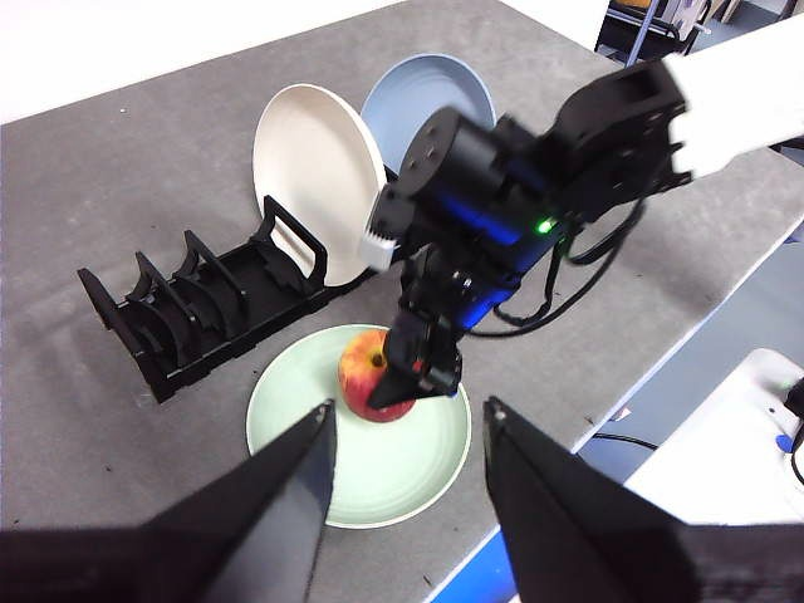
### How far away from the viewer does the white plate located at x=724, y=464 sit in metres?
0.555

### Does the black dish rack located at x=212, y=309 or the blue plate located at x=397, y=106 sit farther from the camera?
blue plate

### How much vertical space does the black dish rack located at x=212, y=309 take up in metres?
0.081

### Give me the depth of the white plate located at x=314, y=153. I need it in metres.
0.589

